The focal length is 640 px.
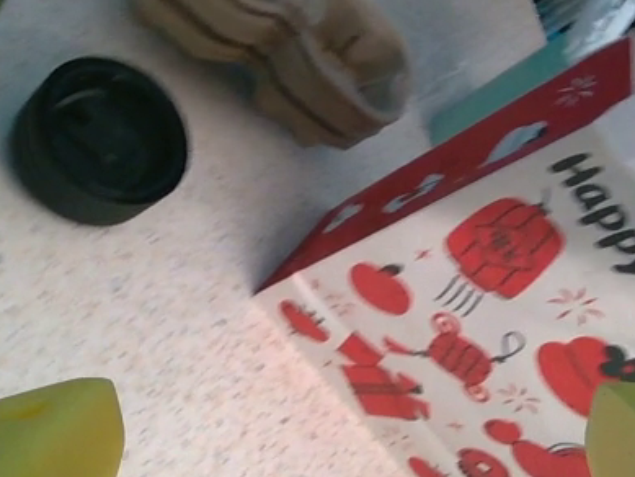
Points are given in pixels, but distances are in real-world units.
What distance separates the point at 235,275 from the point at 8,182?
150 millimetres

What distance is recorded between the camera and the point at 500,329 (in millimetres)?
331

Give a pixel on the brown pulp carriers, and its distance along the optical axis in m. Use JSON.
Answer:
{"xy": [271, 8], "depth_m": 0.397}

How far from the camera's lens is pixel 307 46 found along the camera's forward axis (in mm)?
409

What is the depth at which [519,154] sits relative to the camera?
0.886ft

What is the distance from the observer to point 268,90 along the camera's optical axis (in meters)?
0.442

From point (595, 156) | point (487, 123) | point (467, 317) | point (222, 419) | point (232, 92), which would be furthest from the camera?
point (232, 92)

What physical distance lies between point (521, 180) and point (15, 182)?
0.276 m

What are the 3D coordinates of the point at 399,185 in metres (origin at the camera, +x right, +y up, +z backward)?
(0.052, 0.034, -0.398)

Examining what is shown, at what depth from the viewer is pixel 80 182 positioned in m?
0.332

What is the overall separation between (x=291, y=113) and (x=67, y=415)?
38.0 centimetres

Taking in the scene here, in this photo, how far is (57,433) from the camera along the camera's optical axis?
7.9 centimetres

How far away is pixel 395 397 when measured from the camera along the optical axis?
0.419 m

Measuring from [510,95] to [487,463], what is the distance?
0.310 metres

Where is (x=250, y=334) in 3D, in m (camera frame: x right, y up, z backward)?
(-0.043, -0.062, -0.425)

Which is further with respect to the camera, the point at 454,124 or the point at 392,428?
the point at 454,124

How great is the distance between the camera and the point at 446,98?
66.1 centimetres

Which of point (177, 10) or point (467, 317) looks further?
point (177, 10)
